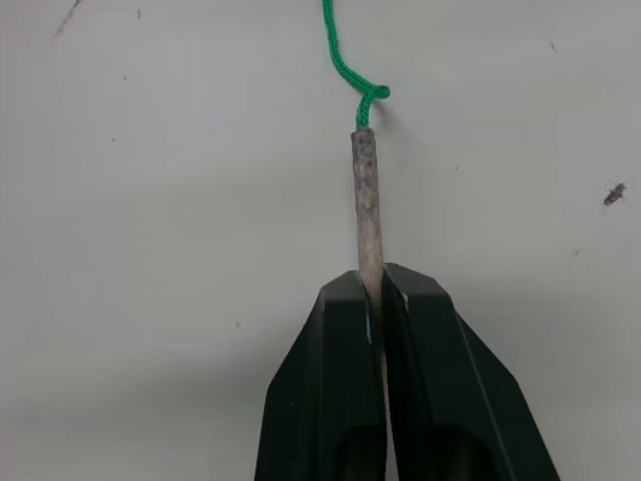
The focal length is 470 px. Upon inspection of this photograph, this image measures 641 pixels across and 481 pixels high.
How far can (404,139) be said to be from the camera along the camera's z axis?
108 millimetres

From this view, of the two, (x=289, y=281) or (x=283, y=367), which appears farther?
(x=289, y=281)

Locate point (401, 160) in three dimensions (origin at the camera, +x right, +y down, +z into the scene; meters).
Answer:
(0.018, -0.018, 0.106)

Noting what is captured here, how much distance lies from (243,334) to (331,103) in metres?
0.06

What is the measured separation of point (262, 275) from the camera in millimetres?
107

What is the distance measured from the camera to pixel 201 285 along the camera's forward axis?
0.11m

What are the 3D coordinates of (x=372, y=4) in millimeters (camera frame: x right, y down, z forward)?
(13, -59, 118)

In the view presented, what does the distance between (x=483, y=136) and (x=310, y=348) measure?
0.225 ft

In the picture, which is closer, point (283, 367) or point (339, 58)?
point (283, 367)

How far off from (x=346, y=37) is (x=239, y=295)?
0.220ft

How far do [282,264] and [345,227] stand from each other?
1.6cm

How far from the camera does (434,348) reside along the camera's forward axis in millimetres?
66

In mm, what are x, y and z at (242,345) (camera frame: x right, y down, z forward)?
(-17, 23, 104)

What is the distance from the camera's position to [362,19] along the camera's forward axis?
11.6 centimetres

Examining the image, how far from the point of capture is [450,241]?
4.05 inches

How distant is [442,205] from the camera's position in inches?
4.12

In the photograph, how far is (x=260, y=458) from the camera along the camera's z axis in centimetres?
6.0

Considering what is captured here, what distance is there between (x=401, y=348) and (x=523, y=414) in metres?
0.02

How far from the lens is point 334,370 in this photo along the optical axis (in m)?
0.06

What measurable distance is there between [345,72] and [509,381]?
77 mm
